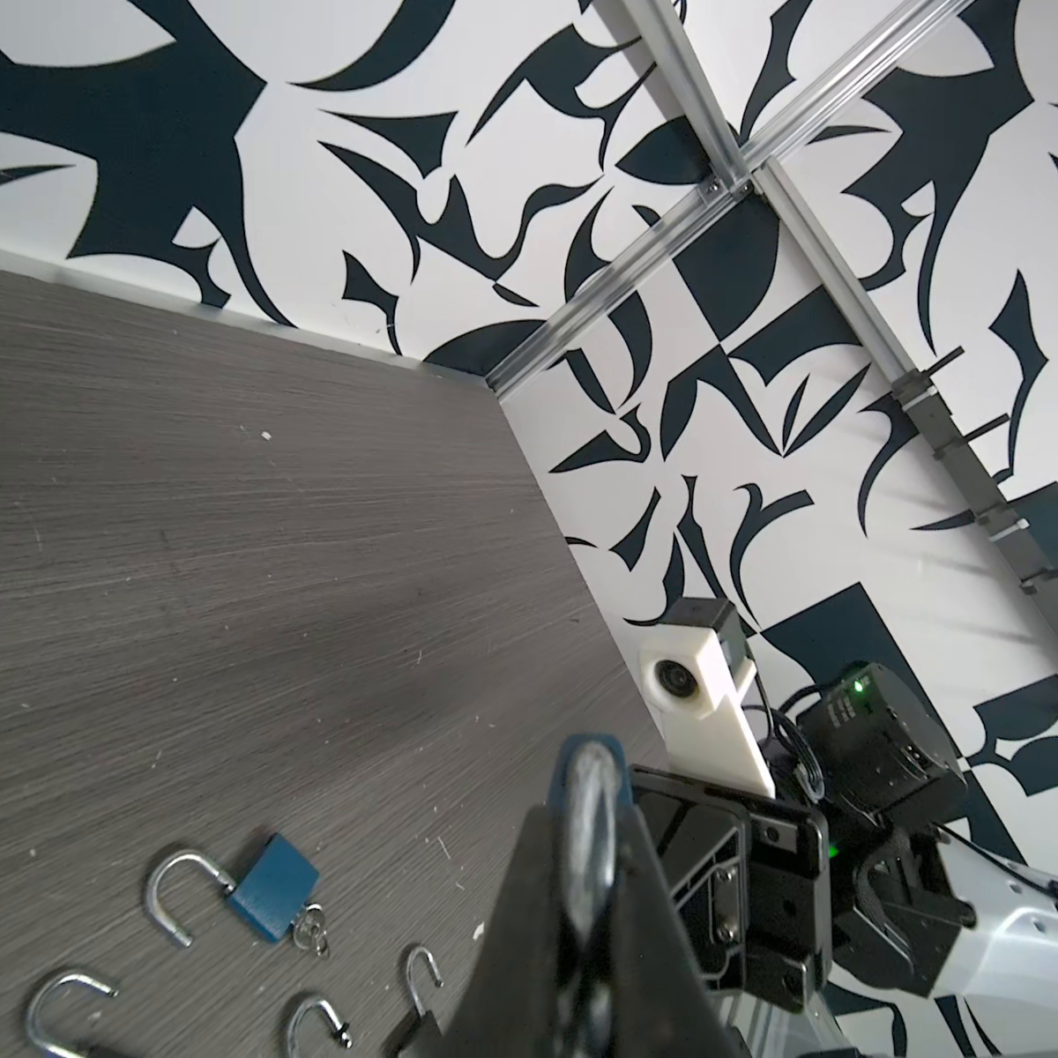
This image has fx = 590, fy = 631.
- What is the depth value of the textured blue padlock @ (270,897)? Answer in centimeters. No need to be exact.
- Around 32 centimeters
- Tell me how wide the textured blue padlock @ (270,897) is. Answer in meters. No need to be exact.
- Around 0.04 meters
